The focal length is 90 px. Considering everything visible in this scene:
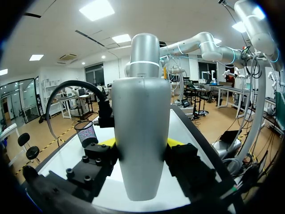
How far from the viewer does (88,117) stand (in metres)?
2.808

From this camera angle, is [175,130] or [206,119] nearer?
[175,130]

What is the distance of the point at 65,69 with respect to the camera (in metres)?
3.875

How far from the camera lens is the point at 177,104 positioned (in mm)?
2335

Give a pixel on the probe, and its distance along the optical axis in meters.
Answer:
(141,112), 0.072 meters

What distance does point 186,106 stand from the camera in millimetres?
2123

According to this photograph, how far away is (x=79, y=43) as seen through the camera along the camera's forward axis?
2209 mm

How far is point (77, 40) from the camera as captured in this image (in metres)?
1.967

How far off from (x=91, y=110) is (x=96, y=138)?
10.930 ft

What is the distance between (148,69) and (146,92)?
0.220 m

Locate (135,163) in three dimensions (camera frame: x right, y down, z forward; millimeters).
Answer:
(-7, 58, 79)

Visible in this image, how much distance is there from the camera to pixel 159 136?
0.259 ft

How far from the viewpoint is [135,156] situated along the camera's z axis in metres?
0.078

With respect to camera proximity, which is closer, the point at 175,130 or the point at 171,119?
the point at 175,130

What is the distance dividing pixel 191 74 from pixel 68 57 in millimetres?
6582

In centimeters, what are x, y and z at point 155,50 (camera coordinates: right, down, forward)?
(4.3, -17.3, 27.0)

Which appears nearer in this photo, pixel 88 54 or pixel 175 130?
pixel 175 130

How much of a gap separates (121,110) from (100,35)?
10.818ft
